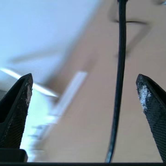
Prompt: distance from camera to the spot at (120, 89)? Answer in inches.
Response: 13.3 in

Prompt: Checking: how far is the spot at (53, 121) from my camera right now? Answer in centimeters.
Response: 42.9 cm

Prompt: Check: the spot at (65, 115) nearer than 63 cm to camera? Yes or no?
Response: yes

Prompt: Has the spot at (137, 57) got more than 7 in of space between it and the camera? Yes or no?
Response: yes

